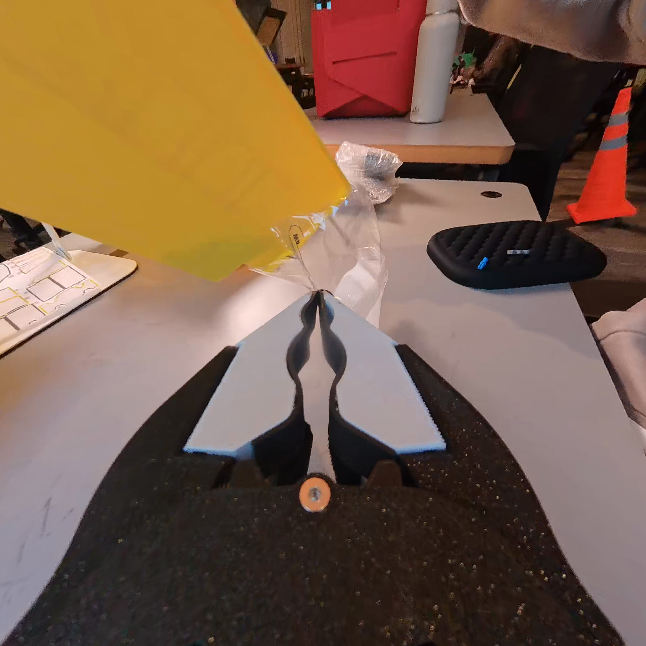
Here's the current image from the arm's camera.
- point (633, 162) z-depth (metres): 2.604
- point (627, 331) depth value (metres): 0.225
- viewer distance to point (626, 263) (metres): 1.496
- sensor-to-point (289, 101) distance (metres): 0.099
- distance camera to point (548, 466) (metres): 0.168
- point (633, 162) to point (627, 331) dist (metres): 3.940
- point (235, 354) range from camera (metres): 0.093
